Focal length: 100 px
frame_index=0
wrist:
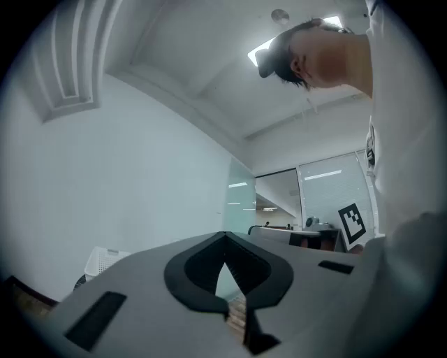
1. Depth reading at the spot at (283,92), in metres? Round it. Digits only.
1.5
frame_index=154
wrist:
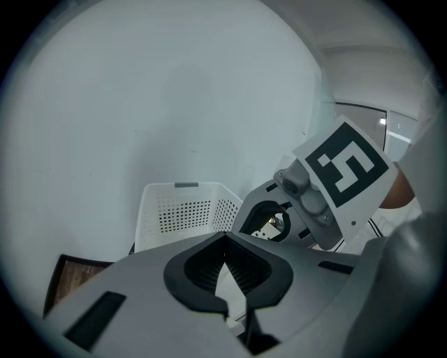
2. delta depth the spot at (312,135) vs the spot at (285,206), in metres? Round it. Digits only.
0.9
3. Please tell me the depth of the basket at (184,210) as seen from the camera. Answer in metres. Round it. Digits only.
0.4
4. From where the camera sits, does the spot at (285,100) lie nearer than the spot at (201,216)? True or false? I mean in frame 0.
False
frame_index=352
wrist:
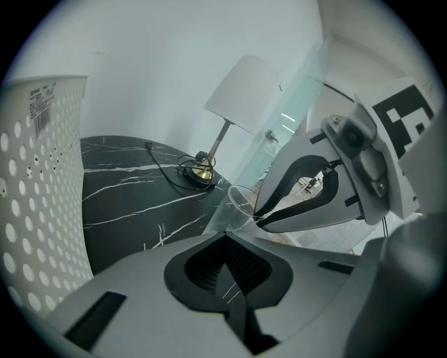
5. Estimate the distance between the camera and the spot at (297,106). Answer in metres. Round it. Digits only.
0.9
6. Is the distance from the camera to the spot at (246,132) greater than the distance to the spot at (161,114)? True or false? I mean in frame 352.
True
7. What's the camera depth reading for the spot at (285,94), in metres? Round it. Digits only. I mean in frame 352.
0.7
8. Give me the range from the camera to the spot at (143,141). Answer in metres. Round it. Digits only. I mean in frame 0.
0.9
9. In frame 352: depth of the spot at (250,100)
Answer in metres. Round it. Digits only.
0.2
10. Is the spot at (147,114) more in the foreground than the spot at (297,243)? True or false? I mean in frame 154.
False
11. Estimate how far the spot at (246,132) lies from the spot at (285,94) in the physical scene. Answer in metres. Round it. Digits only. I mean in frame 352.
0.6
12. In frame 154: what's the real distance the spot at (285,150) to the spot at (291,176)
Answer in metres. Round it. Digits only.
0.9
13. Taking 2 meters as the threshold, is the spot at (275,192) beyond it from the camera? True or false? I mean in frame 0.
True
